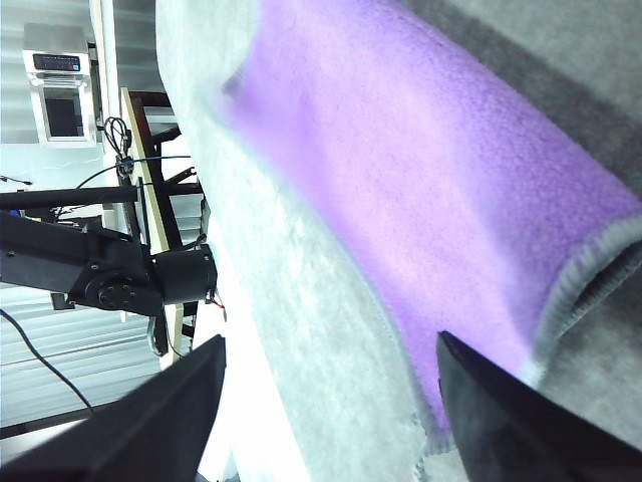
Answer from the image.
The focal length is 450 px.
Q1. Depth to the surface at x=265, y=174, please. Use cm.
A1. 35 cm

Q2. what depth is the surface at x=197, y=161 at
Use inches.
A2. 22 in

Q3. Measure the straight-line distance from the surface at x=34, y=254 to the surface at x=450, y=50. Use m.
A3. 0.42 m

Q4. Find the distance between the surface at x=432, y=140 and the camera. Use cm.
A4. 16 cm

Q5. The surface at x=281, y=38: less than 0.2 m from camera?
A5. no

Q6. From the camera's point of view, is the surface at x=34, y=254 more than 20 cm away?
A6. yes

